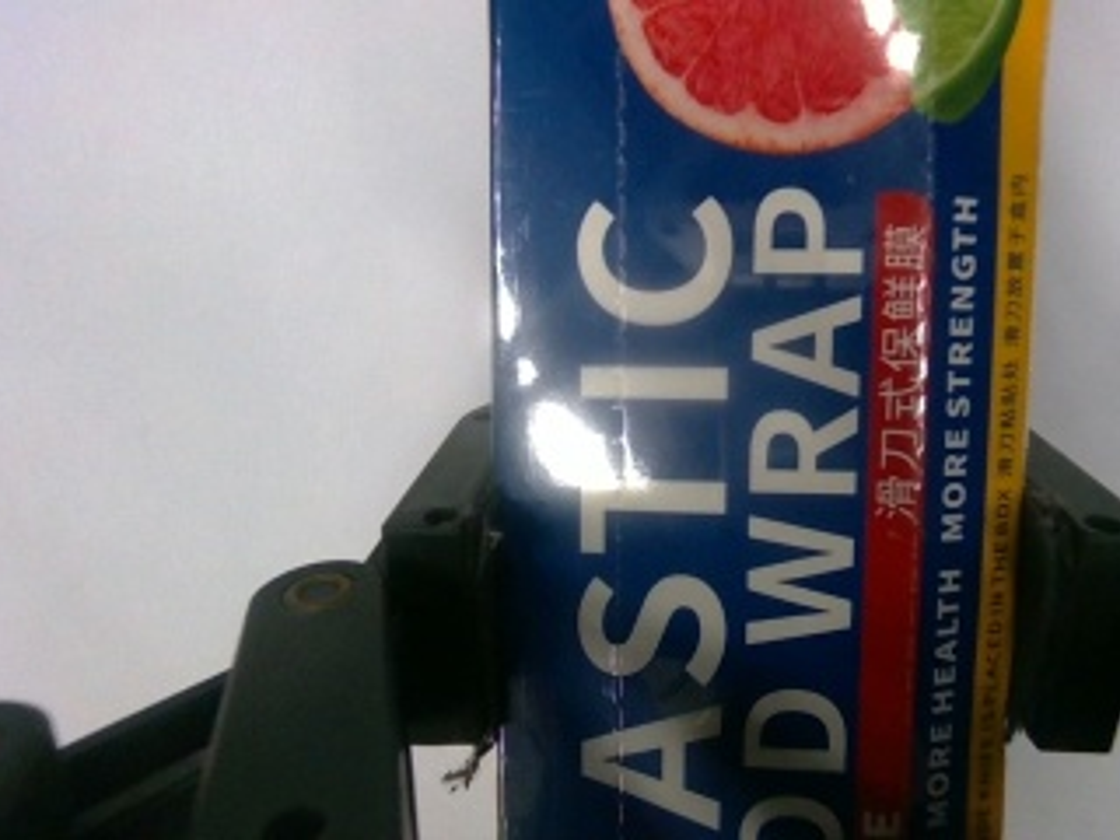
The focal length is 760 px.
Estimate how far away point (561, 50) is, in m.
0.064
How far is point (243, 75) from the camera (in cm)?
15.0
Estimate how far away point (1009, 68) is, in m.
0.062
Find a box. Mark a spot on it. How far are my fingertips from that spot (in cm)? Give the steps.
Where the fingertips would meet: pixel (716, 463), depth ≈ 11.2 cm
Box: pixel (764, 421), depth ≈ 6.6 cm
Forward = object depth − fingertip depth = 6.6 − 11.2 = -4.6 cm
Right of the fingertips ≈ 0.0 cm
Down from the fingertips ≈ -0.6 cm
Distance = √(forward² + right² + down²) = √((-4.6)² + 0.0² + (-0.6)²) = 4.6 cm
